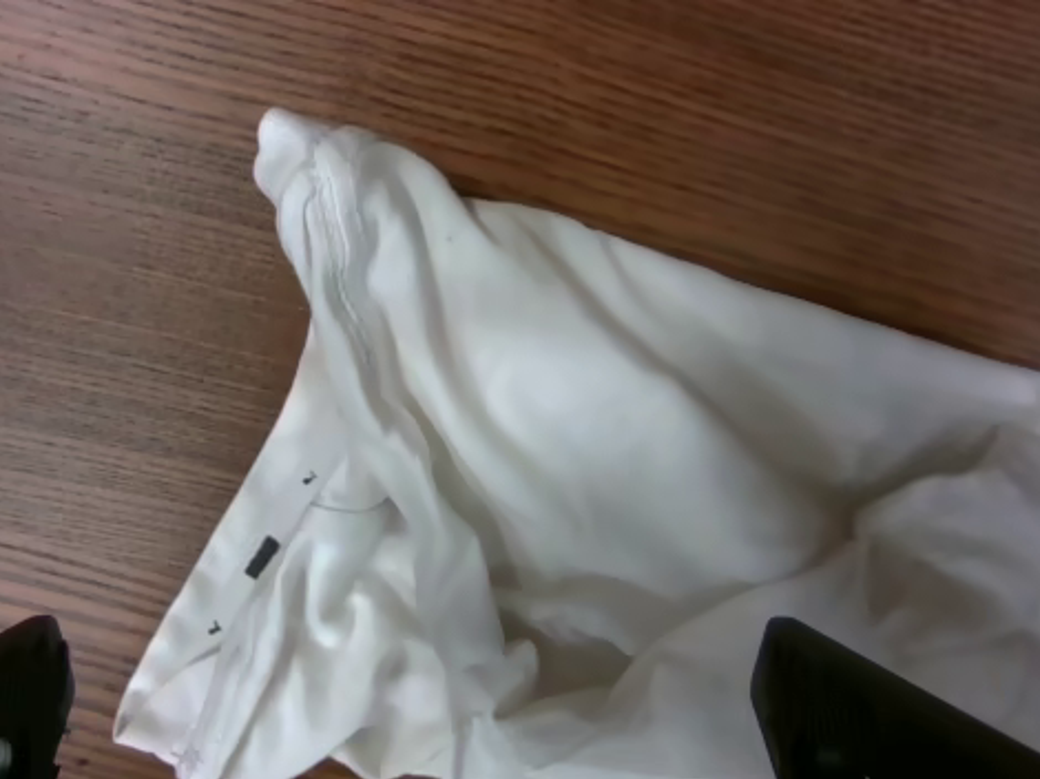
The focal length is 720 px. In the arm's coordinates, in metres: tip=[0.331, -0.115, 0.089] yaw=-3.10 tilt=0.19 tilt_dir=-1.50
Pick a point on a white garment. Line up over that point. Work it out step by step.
White garment: at (609, 456)
Spot straight below the gripper: (415, 455)
Offset right in the image ≈ 0.047 m
Offset up in the image ≈ -0.001 m
Image right, in the arm's axes = (cos(yaw), sin(yaw)) = (cos(-3.10), sin(-3.10)) = (-0.999, -0.042)
Image up, in the arm's axes = (-sin(yaw), cos(yaw)) = (0.042, -0.999)
Move = offset right · image right + offset up · image up = 0.047 · (-0.999, -0.042) + (-0.001) · (0.042, -0.999) = (-0.047, -0.001) m
New position = tip + move = (0.331, -0.115) + (-0.047, -0.001) = (0.284, -0.116) m
Length of the move = √((-0.047)² + (-0.001)²) = 0.047 m
Lined up before moving (within 0.02 m)? 0.047 ≥ 0.02, so no
